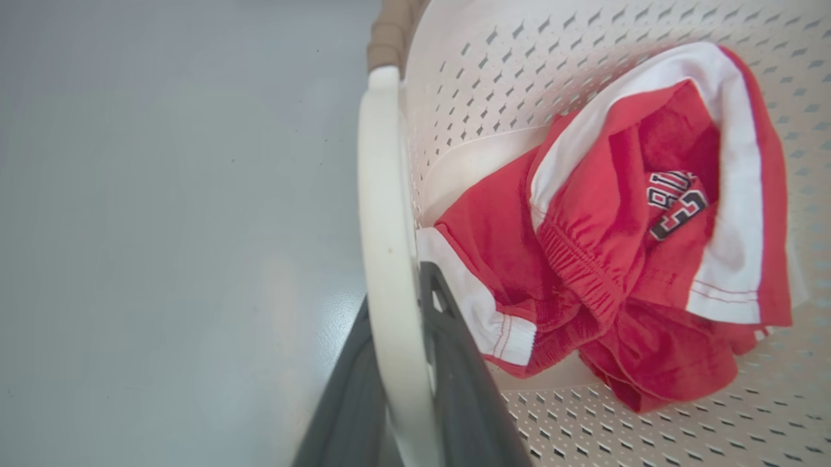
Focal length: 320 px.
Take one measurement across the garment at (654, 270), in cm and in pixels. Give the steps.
True size ~ 17.5 cm
Opposite edges: (555, 120), (728, 382)
Size in pixels = sqrt((728 - 555)**2 + (382 - 120)**2) = 314 px
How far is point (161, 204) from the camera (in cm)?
22.0
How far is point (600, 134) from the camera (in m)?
0.158
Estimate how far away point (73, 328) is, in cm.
21.0
